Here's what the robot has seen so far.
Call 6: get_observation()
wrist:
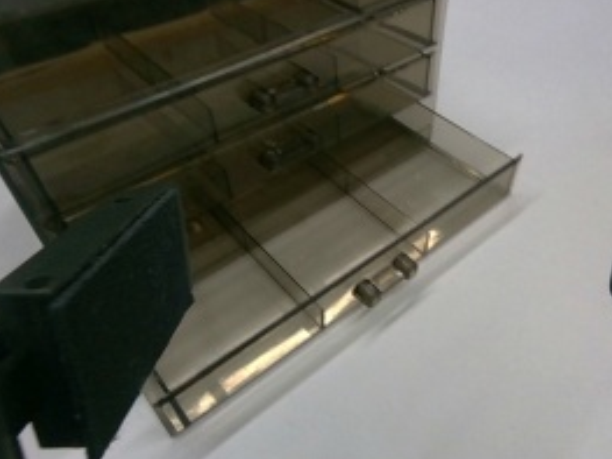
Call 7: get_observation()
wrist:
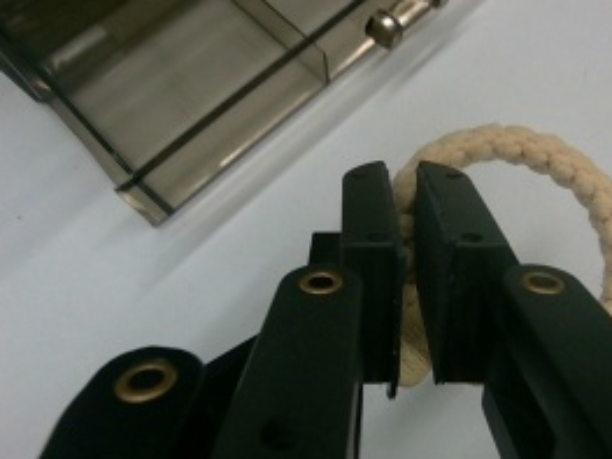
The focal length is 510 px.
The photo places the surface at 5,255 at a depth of 0.184 meters.
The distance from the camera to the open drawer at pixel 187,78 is 0.197 meters.
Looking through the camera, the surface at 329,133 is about 0.183 meters away.
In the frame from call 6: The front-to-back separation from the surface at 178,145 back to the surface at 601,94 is 0.151 meters.
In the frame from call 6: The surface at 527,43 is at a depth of 0.448 meters.
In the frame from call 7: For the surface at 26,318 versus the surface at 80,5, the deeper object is the surface at 80,5.
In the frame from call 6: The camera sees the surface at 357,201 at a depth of 0.306 meters.
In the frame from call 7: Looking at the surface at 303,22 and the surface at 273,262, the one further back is the surface at 303,22.
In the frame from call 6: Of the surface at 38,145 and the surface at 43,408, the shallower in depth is the surface at 43,408.
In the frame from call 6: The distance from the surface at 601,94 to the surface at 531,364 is 0.266 meters.
